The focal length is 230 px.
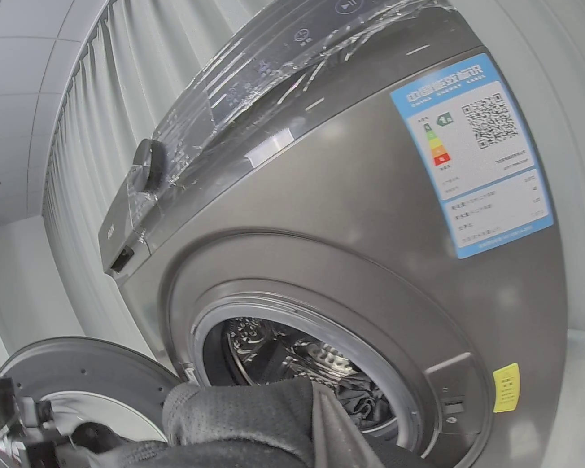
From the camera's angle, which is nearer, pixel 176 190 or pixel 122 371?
pixel 176 190

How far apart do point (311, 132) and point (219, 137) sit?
0.250 ft

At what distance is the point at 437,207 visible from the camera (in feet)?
0.411

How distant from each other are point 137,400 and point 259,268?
319 millimetres

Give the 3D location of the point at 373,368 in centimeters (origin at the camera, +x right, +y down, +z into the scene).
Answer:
(6.9, 11.2, 17.0)

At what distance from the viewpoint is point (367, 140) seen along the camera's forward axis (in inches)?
5.35

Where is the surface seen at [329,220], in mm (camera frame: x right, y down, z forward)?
(25, -10, 161)

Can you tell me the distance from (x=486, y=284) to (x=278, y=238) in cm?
15.4

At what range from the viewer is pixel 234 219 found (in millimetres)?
198

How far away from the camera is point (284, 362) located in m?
0.581

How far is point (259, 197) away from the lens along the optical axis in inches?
7.13

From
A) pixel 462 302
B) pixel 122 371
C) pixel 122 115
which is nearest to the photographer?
pixel 462 302

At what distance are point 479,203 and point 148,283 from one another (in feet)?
1.262

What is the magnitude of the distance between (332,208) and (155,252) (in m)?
0.234

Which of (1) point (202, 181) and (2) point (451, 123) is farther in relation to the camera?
(1) point (202, 181)

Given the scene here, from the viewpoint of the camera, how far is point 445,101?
11.0cm

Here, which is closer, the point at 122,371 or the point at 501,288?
the point at 501,288

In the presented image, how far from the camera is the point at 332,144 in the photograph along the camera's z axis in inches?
5.76

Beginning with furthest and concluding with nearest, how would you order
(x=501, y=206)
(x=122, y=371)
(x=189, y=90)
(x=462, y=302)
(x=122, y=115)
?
(x=122, y=115) → (x=122, y=371) → (x=189, y=90) → (x=462, y=302) → (x=501, y=206)

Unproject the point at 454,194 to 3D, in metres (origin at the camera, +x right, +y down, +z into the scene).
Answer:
(0.094, -0.025, 0.119)

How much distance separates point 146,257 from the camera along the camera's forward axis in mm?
285

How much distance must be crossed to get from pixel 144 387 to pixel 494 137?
492 millimetres

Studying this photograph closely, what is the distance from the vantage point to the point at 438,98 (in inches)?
4.38
